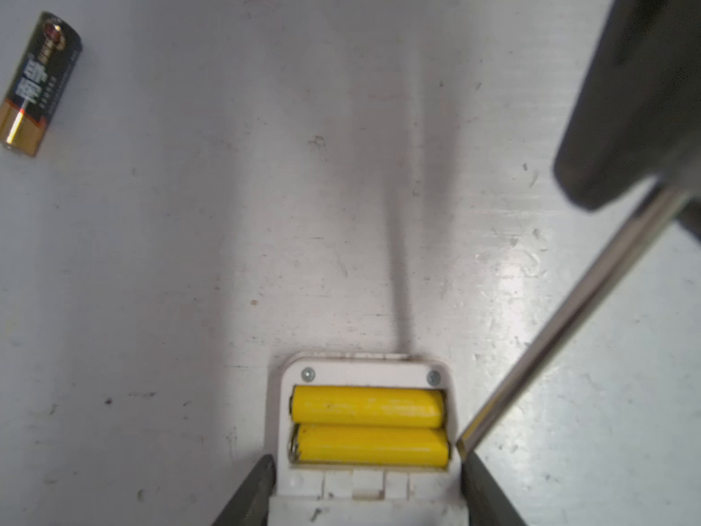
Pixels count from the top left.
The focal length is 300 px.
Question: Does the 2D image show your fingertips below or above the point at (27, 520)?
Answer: The fingertips appear above the point at (27, 520) in the 2D image.

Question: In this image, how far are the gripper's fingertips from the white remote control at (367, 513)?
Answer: About 14 millimetres straight-line.

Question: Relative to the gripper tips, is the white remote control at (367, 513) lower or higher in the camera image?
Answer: The white remote control at (367, 513) is lower in the camera image.

